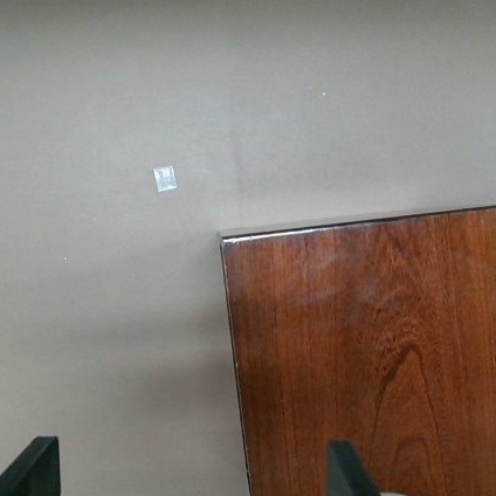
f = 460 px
- To get the tool pointing straight at the block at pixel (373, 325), which way do I go and by how much? Use millimeters. Roughly is fine.
- To face the block head-on, the hand should translate 143 millimeters to the right and 0 millimeters up.
- Advance the TCP 200 millimeters along its approach direction: would it remain short of the block? (Y/N)
- Y
